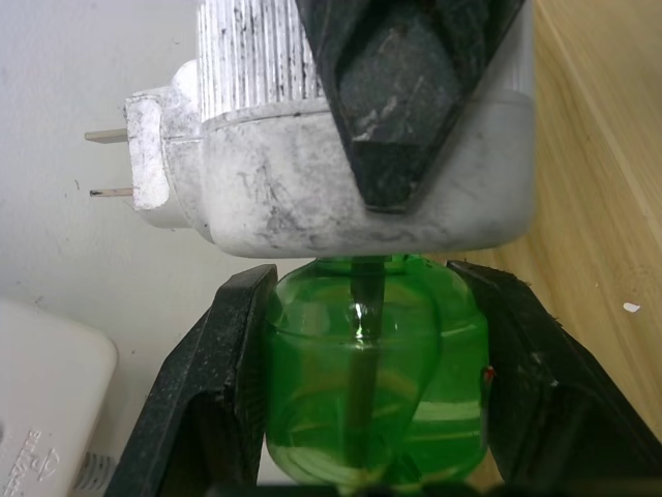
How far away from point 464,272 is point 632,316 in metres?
0.171

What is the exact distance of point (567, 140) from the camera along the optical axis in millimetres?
264

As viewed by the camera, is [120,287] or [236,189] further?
[120,287]

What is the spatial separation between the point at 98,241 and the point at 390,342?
18.2 centimetres

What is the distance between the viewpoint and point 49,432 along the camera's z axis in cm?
13.5

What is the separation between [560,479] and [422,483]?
0.067 feet

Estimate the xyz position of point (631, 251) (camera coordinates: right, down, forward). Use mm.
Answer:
(157, 2, 211)

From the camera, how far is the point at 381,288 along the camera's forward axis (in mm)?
67

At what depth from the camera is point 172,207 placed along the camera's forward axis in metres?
0.075

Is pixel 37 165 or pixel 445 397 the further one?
pixel 37 165

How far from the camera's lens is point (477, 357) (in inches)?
2.71

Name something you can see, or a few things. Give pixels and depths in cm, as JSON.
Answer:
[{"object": "green liquid bottle", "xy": [374, 367], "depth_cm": 6.5}]

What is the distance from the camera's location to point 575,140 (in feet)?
0.853

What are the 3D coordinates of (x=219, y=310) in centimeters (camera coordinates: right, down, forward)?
(-1.9, 1.1, 7.2)

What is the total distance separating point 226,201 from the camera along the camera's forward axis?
61mm

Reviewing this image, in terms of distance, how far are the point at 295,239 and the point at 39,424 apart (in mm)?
132

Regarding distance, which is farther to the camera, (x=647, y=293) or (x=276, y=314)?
(x=647, y=293)

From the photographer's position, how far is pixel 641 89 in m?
0.244
